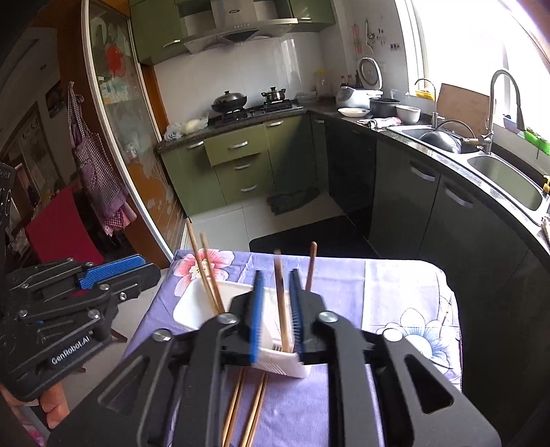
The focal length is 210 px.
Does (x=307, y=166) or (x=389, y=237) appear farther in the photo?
(x=307, y=166)

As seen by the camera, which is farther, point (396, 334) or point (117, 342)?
point (117, 342)

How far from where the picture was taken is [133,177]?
111.2 centimetres

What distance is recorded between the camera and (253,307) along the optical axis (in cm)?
9.0

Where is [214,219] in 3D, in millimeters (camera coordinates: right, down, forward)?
(-556, -75, 1957)

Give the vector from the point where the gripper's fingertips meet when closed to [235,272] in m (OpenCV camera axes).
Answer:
(-0.083, 0.061, 0.317)

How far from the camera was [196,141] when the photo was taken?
152.0cm

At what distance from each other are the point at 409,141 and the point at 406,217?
337mm

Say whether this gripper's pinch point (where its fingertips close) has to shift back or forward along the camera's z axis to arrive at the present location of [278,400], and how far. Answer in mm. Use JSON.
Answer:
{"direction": "forward", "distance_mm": 101}

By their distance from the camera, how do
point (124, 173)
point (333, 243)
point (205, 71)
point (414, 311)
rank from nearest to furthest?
point (414, 311), point (124, 173), point (333, 243), point (205, 71)

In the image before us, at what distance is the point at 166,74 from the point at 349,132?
1846 millimetres

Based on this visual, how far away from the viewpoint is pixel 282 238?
1.597 m

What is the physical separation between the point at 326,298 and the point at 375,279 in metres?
0.105

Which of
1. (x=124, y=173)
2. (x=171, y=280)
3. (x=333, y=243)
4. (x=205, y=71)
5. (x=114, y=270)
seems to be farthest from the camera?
(x=205, y=71)

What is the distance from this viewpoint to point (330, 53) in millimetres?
1528

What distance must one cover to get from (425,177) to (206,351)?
0.823 meters

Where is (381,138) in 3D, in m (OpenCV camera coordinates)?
(0.486, -0.402, 0.808)

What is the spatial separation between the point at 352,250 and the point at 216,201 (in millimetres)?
1263

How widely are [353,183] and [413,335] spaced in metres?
1.142

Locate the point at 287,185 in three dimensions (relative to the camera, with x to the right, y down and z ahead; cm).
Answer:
(12.9, -38.6, 195.9)

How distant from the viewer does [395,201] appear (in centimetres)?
87.2

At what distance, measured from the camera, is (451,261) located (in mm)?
566

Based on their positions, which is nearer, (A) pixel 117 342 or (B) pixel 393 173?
(B) pixel 393 173

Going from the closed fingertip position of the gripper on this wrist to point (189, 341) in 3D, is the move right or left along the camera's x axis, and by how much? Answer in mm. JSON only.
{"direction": "left", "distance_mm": 34}

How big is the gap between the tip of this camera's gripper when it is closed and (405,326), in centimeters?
29.3

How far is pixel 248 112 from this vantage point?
1.737 meters

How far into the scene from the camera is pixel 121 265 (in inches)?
5.14
